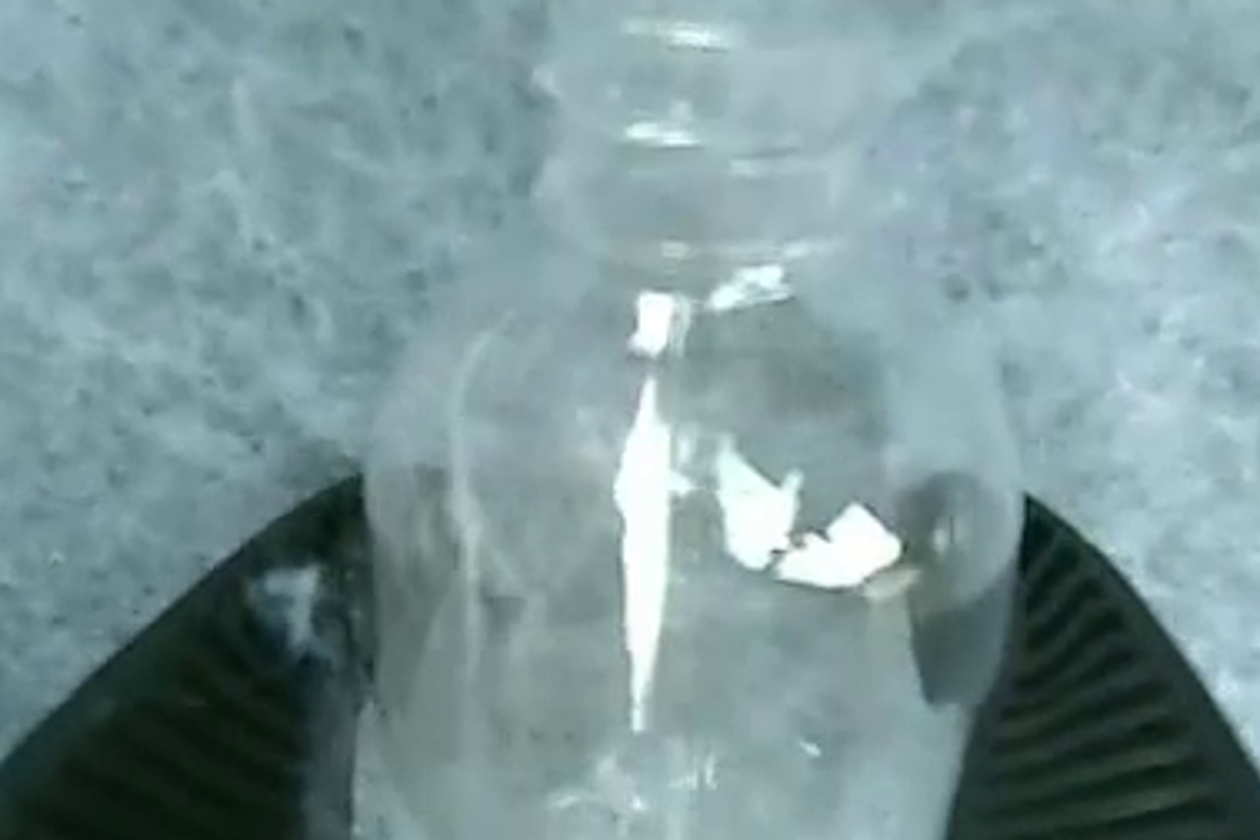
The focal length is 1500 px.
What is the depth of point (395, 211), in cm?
10.8
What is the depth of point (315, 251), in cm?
11.0
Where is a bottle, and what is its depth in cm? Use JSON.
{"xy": [695, 498], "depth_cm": 10.5}
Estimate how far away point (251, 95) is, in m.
0.10
